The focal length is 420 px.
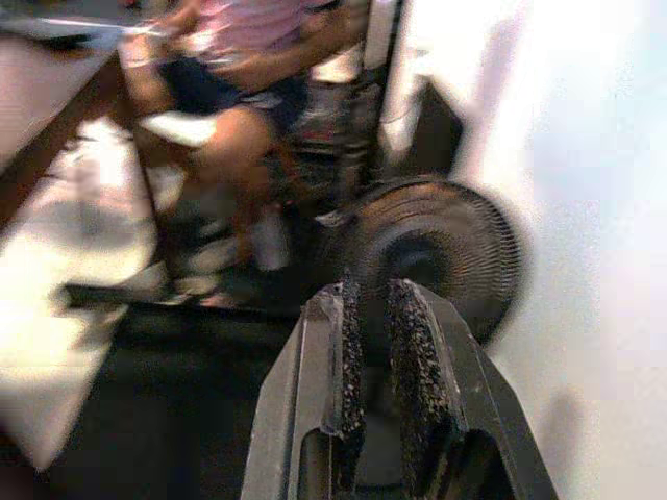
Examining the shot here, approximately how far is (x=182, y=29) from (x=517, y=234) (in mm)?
985

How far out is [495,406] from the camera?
0.230 ft

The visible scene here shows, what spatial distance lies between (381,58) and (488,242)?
1.932 feet

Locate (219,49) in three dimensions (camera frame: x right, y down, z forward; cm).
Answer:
(-29.7, -50.1, 108.9)

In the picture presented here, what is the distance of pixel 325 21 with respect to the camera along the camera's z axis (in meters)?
1.043

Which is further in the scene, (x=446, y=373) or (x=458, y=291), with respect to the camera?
(x=458, y=291)

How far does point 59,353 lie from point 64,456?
24.0 cm

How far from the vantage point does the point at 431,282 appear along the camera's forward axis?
0.654 meters

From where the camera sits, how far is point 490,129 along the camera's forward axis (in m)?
1.049

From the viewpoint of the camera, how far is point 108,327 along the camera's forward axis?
1077mm

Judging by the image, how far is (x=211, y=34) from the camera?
1.104 metres

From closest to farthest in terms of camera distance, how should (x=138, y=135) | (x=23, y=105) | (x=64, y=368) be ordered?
(x=23, y=105) < (x=138, y=135) < (x=64, y=368)

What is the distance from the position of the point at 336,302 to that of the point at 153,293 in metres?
1.046

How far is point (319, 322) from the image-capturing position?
0.084 m

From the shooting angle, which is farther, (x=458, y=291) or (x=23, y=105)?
(x=458, y=291)

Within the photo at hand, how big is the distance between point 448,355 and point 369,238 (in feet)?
1.804

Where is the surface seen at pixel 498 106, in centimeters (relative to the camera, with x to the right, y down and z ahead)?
(39.4, -32.8, 101.3)

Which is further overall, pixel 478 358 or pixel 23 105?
pixel 23 105

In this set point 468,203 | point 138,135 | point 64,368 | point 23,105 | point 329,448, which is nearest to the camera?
point 329,448

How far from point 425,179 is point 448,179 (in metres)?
0.034

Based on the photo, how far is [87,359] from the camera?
974 millimetres

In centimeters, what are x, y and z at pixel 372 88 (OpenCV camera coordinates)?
(9.5, -38.6, 104.8)

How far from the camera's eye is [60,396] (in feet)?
3.032
